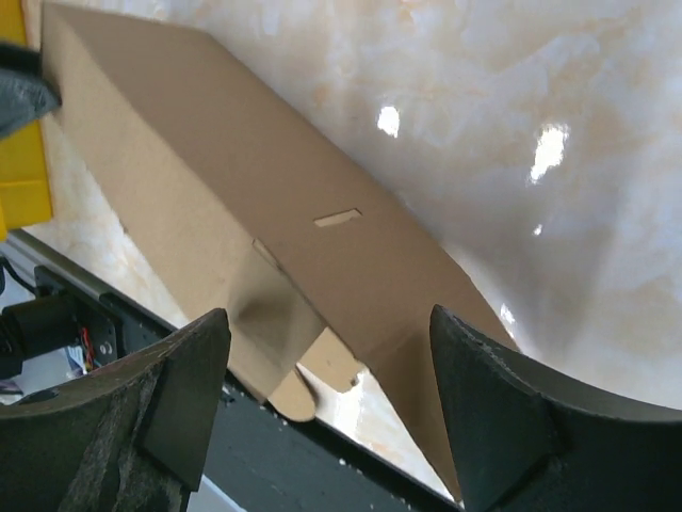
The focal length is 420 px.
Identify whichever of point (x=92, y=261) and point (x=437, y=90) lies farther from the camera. Point (x=92, y=261).
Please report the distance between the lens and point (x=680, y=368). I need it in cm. 16.0 cm.
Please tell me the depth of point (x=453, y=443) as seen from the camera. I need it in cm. 12.2 cm.
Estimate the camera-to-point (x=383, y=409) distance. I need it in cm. 25.4 cm.
